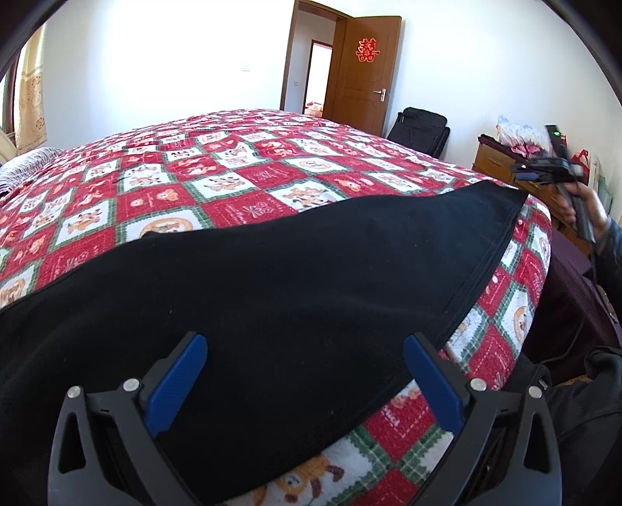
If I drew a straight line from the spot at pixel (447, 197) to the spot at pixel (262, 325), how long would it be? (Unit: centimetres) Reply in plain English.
Measured point to point, the spot at pixel (447, 197) and the spot at pixel (262, 325) are 32.3 centimeters apart.
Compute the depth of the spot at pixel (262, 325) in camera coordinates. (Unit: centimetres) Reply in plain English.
The depth of the spot at pixel (262, 325) is 12.4 centimeters.
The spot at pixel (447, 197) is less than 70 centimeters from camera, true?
yes
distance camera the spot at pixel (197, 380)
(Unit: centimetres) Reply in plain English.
The picture puts the spot at pixel (197, 380) at a depth of 9.5 centimeters.
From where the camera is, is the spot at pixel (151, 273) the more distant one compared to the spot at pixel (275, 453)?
yes
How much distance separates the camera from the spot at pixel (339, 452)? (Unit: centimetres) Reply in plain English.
The camera is separated from the spot at pixel (339, 452) by 9.3 centimeters.
